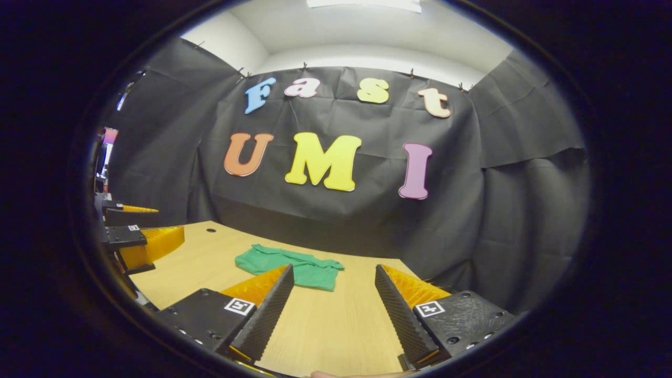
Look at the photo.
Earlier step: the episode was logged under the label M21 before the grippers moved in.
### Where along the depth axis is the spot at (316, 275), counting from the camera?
Around 20.6 in

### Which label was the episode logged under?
M21

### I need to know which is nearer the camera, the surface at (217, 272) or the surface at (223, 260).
The surface at (217, 272)

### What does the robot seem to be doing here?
Handling or folding some cloth.

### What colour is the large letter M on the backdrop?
The letter M is yellow.

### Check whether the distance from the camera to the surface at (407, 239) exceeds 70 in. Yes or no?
No

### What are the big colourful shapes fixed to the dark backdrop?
They are cut-out letters spelling "Fast UMI".

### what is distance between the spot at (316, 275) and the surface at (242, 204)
Around 23.2 in

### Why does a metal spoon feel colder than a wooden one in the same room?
Metal conducts heat away from your hand faster than wood does.

